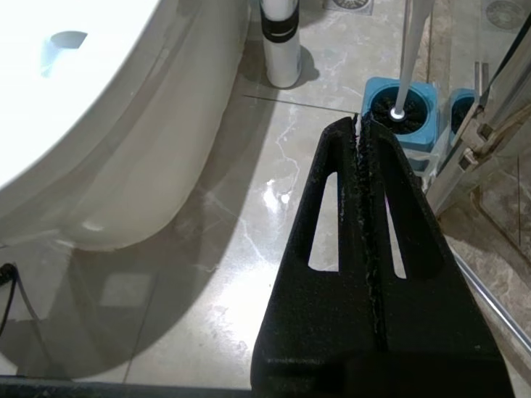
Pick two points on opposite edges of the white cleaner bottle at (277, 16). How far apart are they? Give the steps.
Actual size: about 5.5 cm
Opposite edges: (261, 17), (298, 16)
Size in pixels = sqrt((298 - 261)^2 + (17 - 16)^2) = 37 px
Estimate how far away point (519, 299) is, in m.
0.627
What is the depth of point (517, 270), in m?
0.650
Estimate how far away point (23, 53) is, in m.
0.592
